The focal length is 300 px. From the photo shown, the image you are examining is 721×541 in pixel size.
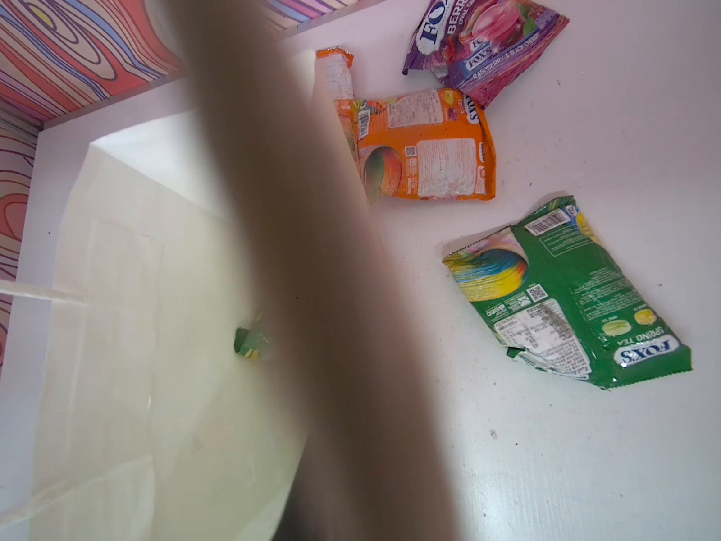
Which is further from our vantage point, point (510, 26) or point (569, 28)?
point (569, 28)

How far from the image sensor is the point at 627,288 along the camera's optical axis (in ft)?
0.954

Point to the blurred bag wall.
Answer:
(304, 235)

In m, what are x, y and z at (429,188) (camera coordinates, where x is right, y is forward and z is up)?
(0.072, 0.344, 0.084)

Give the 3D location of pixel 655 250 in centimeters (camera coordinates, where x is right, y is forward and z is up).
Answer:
(26.7, 31.5, 1.7)

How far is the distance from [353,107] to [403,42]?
119 millimetres

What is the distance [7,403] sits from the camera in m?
0.454

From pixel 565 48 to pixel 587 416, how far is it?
0.357 m

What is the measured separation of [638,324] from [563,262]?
0.227 feet

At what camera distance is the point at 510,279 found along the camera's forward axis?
11.90 inches

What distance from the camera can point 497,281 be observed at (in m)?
0.305

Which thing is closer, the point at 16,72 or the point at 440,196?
the point at 440,196

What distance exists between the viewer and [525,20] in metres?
0.343

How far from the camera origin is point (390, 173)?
1.104 ft

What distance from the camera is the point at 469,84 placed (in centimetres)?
35.0

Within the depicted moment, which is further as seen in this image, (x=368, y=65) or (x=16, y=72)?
(x=16, y=72)

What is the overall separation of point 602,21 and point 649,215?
0.206 m

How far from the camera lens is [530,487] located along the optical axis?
300 millimetres
